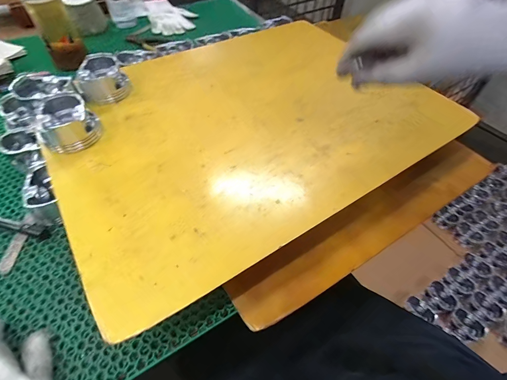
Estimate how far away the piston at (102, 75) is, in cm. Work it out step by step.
Endpoints: (73, 82), (131, 82)
Actual size ≈ 10.4 cm
Size in pixels = 131 − 73 = 58 px
Focal length ≈ 280 px
Distance from the camera = focal length × actual size / size in pixels = 280 × 10.4 / 58 = 50.2 cm
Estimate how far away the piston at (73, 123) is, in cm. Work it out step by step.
Endpoints: (35, 127), (102, 127)
Actual size ≈ 10.3 cm
Size in pixels = 102 − 35 = 67 px
Distance from the camera = focal length × actual size / size in pixels = 280 × 10.3 / 67 = 43.0 cm
